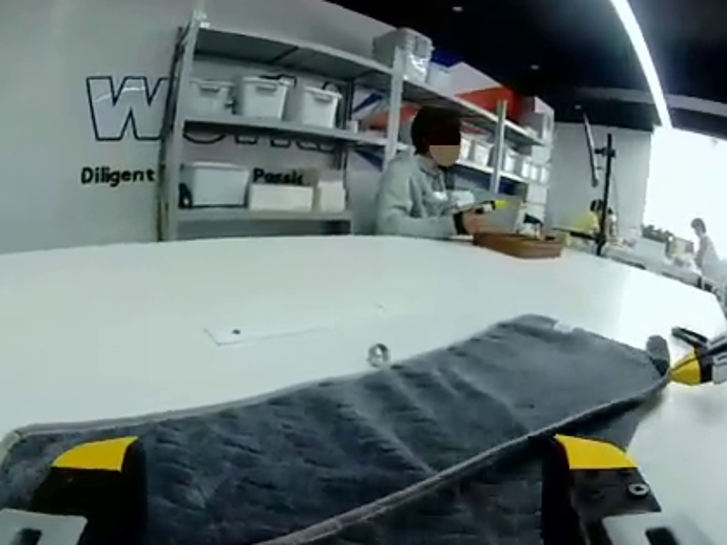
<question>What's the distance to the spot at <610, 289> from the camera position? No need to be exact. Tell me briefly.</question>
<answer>Somewhere near 3 feet.</answer>
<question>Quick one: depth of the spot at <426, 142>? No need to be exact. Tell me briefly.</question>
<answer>About 5 feet.</answer>
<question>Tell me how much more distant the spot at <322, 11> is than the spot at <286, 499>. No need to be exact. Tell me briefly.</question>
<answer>8 feet more distance.</answer>
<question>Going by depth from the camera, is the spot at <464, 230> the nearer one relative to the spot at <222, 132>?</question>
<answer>Yes.</answer>
